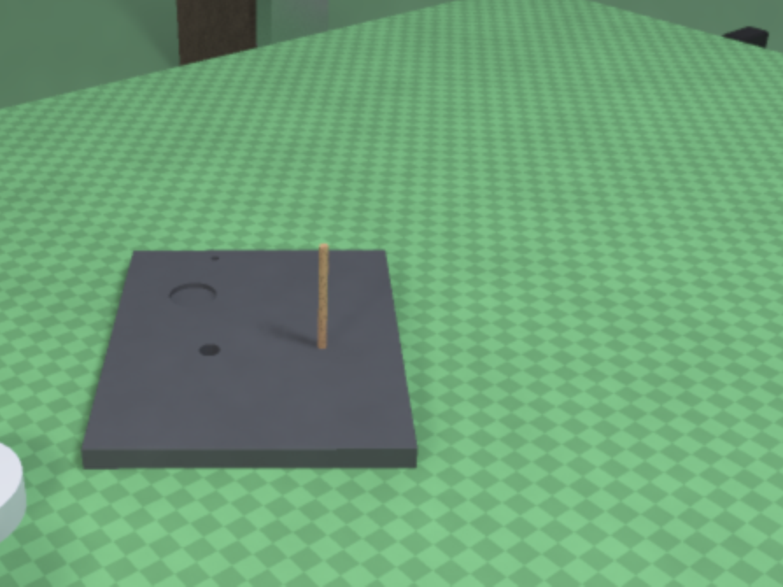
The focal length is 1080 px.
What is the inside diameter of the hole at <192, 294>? approx. 2.9 cm
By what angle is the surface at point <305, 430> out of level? approx. 0 deg
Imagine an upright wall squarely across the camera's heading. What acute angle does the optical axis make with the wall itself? approx. 59 deg
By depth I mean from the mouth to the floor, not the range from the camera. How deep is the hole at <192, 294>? approx. 0.4 cm
